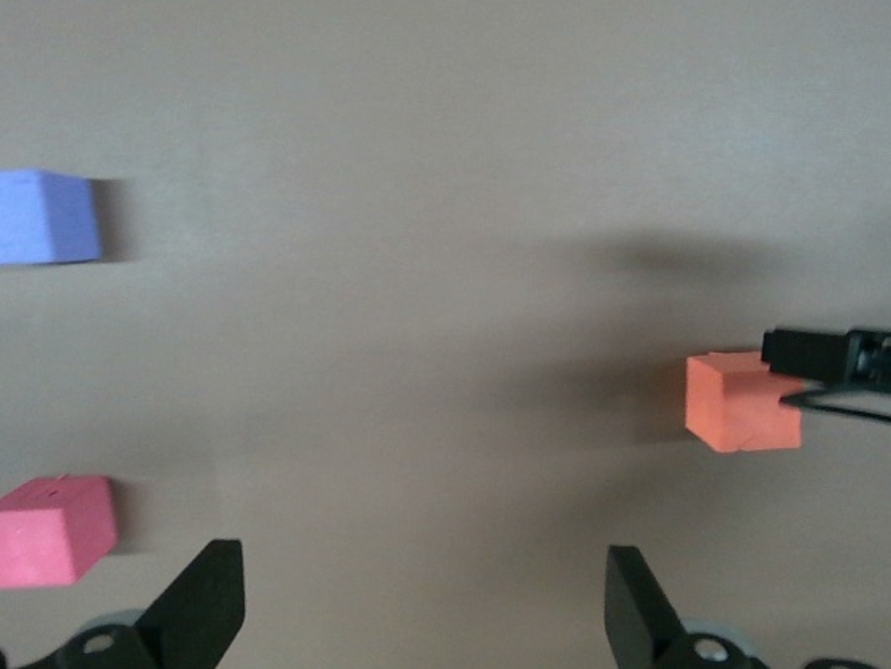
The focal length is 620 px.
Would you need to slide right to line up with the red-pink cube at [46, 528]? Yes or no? No.
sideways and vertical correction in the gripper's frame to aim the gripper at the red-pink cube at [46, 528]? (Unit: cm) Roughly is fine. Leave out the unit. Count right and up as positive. [-29, -9]
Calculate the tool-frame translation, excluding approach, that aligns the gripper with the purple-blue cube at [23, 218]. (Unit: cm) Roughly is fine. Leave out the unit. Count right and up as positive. [-28, 12]
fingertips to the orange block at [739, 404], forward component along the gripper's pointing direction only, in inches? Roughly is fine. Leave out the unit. 11
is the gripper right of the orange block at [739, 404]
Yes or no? No.
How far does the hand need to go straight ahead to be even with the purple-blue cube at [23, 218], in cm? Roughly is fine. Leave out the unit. 24
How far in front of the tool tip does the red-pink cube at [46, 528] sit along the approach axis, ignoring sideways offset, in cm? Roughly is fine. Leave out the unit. 26
